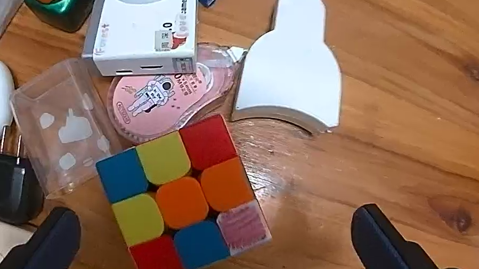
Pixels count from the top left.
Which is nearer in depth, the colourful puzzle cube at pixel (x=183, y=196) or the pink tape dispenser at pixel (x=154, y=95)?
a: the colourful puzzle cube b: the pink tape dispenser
a: the colourful puzzle cube
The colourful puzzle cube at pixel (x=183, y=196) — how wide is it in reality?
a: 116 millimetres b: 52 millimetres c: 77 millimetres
b: 52 millimetres
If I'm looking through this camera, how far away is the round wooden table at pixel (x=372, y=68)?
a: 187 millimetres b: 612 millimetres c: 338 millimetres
a: 187 millimetres
